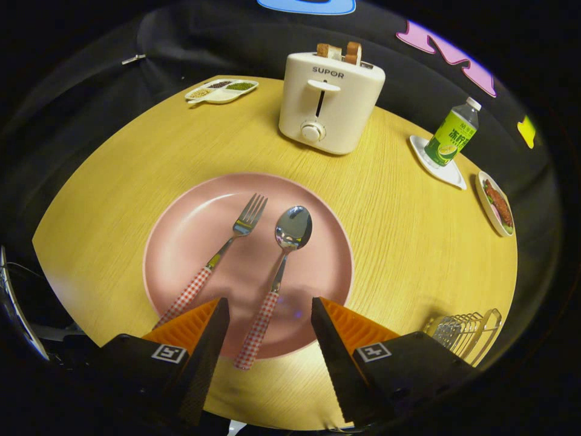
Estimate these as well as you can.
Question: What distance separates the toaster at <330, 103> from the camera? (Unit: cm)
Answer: about 20.1cm

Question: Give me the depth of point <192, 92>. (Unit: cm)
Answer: about 37.0cm

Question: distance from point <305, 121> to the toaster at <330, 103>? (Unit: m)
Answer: about 0.051m

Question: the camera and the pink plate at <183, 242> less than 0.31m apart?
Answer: yes

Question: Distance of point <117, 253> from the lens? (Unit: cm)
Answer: about 16.7cm

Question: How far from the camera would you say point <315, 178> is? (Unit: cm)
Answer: about 26.1cm

